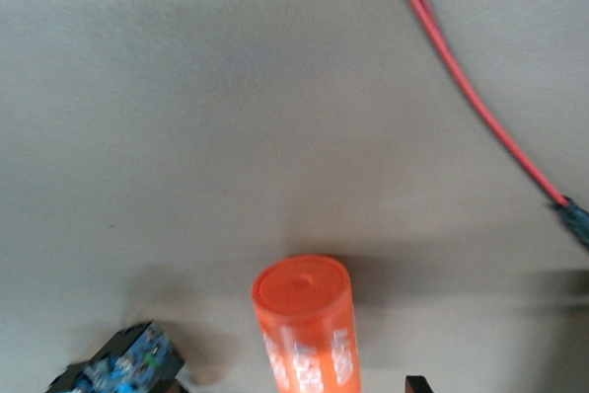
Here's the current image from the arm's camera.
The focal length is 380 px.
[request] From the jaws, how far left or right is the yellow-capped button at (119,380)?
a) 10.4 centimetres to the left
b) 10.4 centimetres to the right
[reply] a) 10.4 centimetres to the left
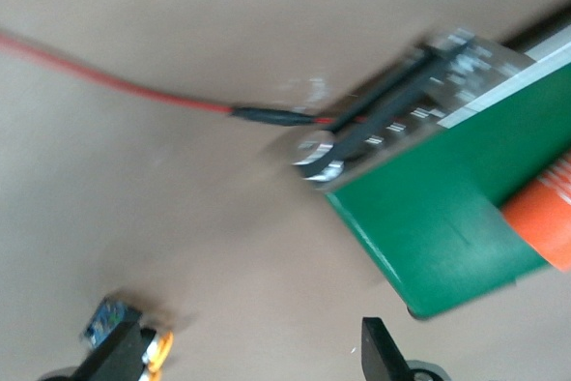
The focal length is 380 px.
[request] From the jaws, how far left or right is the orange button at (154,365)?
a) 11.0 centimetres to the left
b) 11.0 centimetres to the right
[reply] a) 11.0 centimetres to the left
